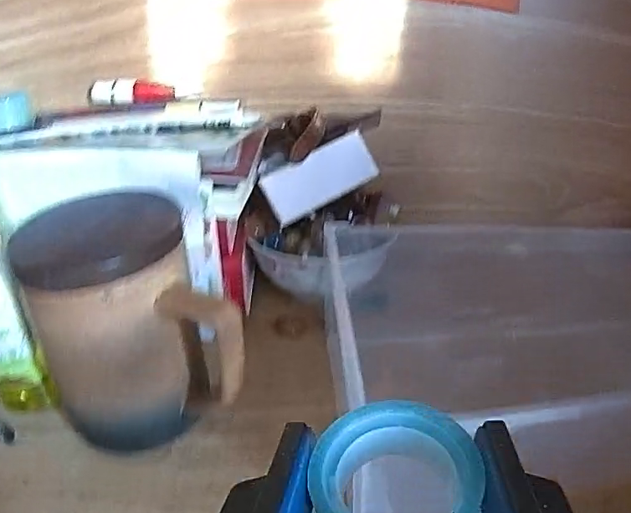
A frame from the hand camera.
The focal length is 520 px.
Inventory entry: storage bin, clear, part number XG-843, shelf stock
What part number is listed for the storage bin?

XG-843

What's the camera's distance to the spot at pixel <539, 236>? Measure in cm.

30.7 cm

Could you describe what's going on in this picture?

A gripper at the bottom of the view holds a blue-green ring that looks like a roll of tape, close to a clear plastic bin on a wooden surface. To the left are a tan mug with a dark lid and a pile of books and papers, with a bowl of small odds and ends behind the bin's edge. Two bright reflections shine on the wood at the top.

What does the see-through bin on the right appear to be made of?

Clear plastic

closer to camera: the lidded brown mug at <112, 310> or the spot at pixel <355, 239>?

the lidded brown mug at <112, 310>

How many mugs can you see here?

One

